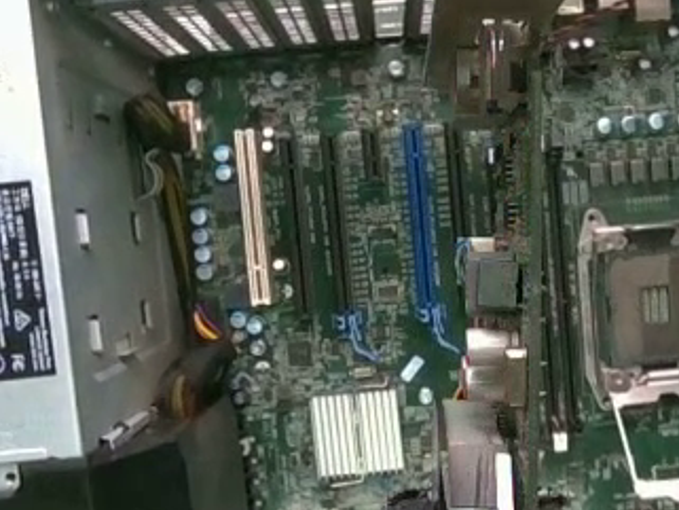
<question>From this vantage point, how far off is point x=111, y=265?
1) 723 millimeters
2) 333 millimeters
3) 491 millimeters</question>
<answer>2</answer>
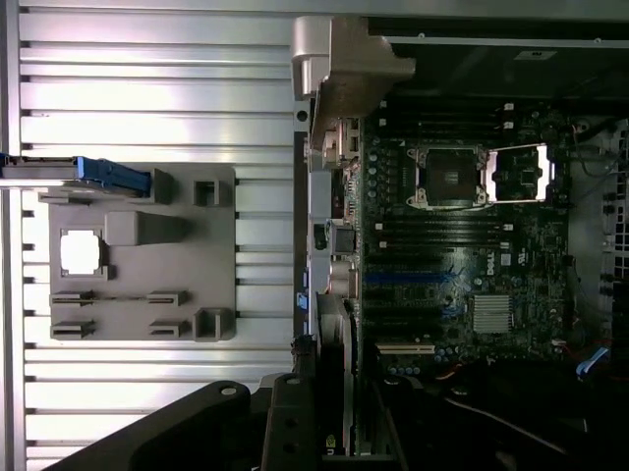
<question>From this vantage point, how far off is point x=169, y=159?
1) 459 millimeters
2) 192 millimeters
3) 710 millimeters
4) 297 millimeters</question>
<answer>1</answer>
